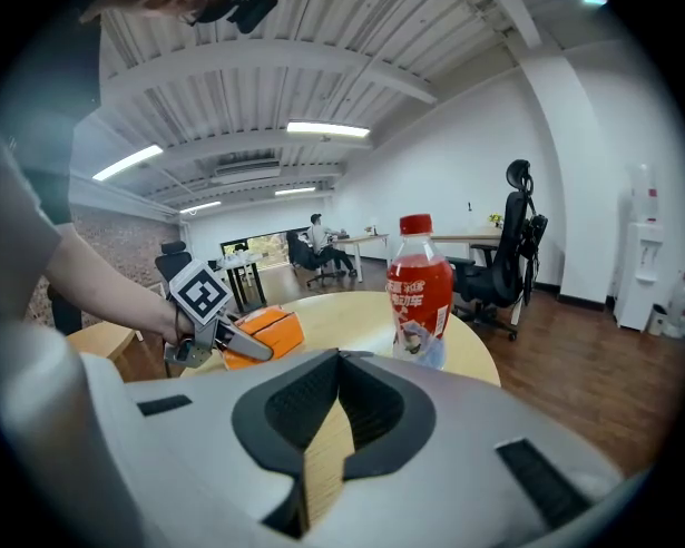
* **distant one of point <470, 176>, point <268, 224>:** Point <268, 224>.
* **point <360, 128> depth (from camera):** 1.82 m.
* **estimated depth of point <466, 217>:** 1.92 m.
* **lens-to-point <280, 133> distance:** 2.17 m.
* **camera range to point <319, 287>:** 2.84 m.
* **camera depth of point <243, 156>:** 2.65 m.
